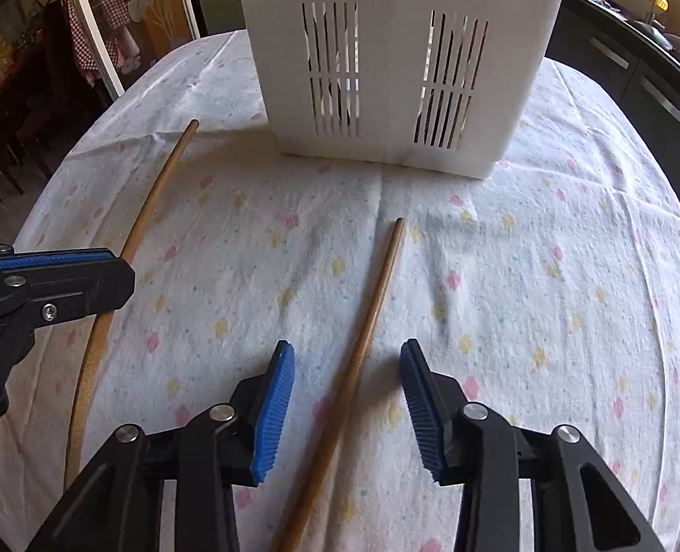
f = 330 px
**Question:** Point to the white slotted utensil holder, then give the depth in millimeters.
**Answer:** [398, 37], 105 millimetres

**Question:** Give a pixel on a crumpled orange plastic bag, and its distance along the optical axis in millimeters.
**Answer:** There isn't a crumpled orange plastic bag in this view.

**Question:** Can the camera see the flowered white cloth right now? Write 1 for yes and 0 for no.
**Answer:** 1

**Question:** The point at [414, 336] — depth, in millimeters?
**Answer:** around 129 millimetres

